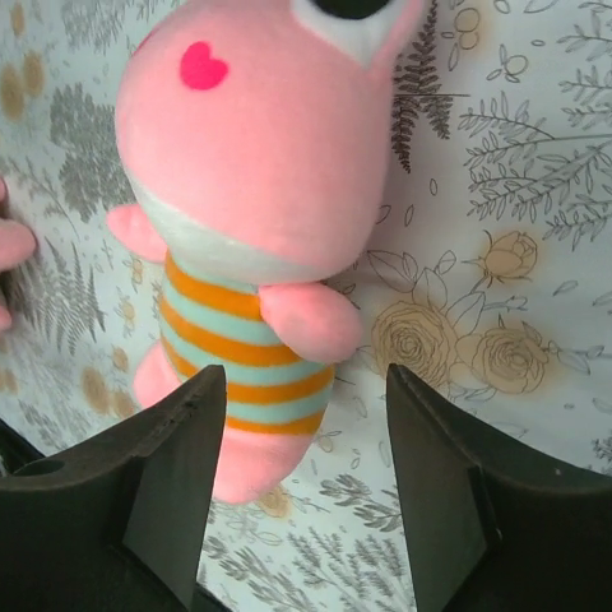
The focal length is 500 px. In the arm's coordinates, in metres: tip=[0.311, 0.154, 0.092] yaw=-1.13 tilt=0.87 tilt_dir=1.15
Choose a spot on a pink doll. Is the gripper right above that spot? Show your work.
Pink doll: pixel (254, 102)
Spot straight below the gripper: (347, 356)
Offset right in the image ≈ -0.016 m
Offset up in the image ≈ 0.077 m
Image right, in the arm's axes = (cos(yaw), sin(yaw)) = (cos(-1.13), sin(-1.13)) = (0.427, -0.904)
Image up, in the arm's axes = (-sin(yaw), cos(yaw)) = (0.904, 0.427)
Move = offset right × image right + offset up × image up = -0.016 × (0.427, -0.904) + 0.077 × (0.904, 0.427) = (0.063, 0.047) m
Target = tip + move = (0.311, 0.154) + (0.063, 0.047) = (0.374, 0.201) m
Length of the move = √(0.063² + 0.047²) = 0.079 m
Lined up (within 0.02 m)? 0.079 ≥ 0.02, so no
